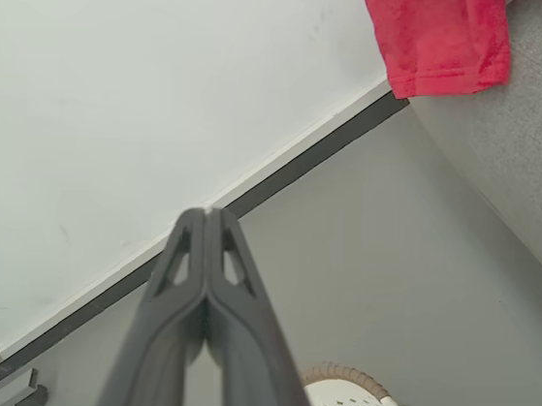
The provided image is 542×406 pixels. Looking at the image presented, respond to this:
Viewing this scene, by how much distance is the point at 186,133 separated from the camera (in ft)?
2.50

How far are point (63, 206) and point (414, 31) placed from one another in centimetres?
66.8

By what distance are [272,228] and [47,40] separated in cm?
45.8

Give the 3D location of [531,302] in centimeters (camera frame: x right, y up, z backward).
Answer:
(26.5, -10.2, -52.0)

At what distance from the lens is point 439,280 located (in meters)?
0.59

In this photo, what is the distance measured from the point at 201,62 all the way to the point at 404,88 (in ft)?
1.28

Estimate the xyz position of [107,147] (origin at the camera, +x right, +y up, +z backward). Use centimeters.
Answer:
(-26.7, 9.1, -75.0)

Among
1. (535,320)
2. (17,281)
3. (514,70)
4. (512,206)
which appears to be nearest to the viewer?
(514,70)

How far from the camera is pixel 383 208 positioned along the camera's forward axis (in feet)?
2.32

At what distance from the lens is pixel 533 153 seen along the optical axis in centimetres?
28.0

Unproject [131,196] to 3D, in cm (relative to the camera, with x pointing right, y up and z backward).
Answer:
(-24.7, 1.3, -82.0)

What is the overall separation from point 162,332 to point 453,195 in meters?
0.63

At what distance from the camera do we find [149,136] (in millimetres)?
751

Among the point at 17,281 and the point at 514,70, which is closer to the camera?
the point at 514,70

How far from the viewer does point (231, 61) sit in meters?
0.70

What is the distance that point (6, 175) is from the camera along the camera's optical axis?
74.7cm

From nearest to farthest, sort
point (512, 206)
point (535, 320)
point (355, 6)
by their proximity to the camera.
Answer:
point (512, 206) → point (535, 320) → point (355, 6)

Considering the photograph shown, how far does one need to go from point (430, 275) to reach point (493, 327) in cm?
9.5

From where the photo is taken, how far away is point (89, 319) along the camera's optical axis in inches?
38.89

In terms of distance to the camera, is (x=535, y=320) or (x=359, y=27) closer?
(x=535, y=320)

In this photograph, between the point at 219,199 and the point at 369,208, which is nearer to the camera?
the point at 369,208

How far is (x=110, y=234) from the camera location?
0.86 metres

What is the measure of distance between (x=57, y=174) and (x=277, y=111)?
380 millimetres
